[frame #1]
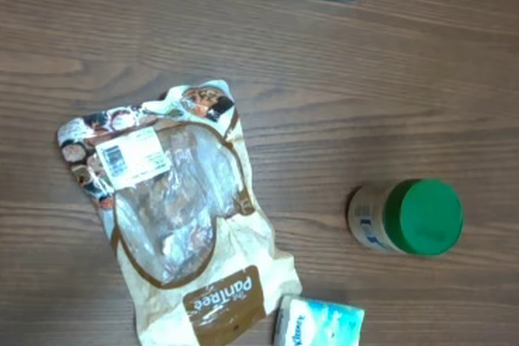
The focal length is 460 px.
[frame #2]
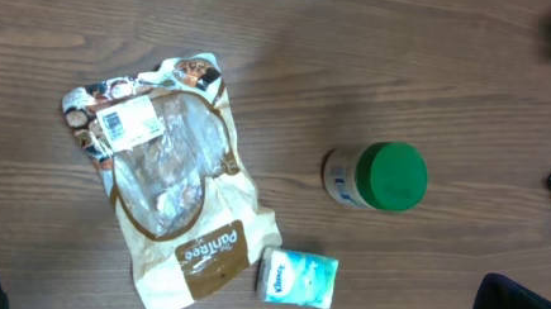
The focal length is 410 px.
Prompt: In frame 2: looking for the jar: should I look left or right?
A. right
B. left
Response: A

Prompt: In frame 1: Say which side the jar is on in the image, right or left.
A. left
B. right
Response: B

